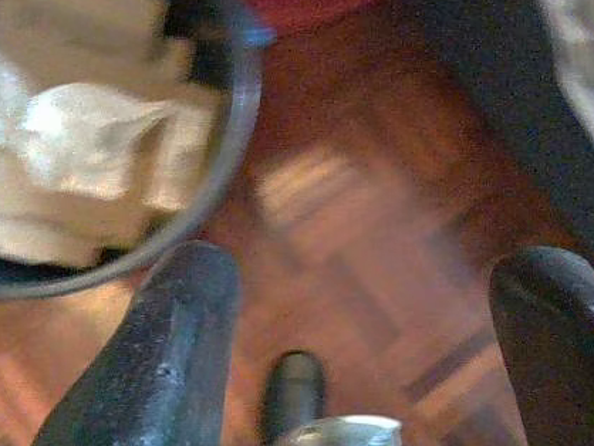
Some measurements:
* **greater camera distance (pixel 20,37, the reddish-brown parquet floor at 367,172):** The reddish-brown parquet floor at 367,172.
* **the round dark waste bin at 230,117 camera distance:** 15 inches.
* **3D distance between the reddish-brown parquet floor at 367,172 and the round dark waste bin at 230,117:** 12 inches.
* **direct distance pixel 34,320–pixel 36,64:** 11 inches.
